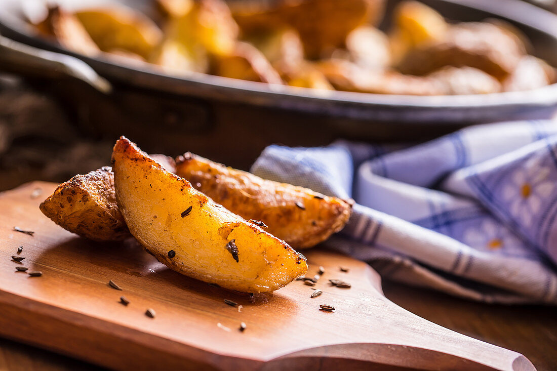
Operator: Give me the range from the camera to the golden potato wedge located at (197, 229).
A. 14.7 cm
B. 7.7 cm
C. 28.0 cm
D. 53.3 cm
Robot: C
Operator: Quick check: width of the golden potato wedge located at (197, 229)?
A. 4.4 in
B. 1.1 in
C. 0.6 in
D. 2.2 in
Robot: B
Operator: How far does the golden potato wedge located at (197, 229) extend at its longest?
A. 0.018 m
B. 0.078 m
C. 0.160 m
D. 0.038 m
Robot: B
